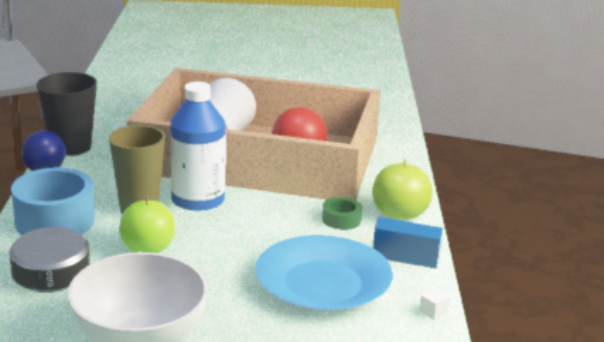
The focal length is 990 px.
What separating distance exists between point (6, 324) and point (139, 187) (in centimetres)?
24.6

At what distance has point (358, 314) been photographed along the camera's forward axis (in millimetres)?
1036

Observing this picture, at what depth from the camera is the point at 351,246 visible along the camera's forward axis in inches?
44.31

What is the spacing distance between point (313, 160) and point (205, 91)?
16.5 cm

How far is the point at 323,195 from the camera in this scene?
125.2 centimetres

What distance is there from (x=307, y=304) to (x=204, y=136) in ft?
0.860

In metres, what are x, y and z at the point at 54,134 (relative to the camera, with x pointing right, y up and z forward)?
(-0.320, 0.046, 1.268)

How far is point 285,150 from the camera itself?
1235mm

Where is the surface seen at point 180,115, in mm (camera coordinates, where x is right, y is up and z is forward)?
(-145, 66, 1177)

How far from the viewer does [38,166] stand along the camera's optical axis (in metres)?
1.252

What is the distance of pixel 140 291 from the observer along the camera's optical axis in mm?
1017

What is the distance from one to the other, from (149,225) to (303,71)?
63.5 cm

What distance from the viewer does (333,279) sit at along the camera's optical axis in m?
1.085

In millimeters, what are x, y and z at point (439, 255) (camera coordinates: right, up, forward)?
(151, -93, 1124)

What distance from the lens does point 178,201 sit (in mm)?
1215

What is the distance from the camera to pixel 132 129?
119.2cm

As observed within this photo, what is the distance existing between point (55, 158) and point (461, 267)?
5.909 feet
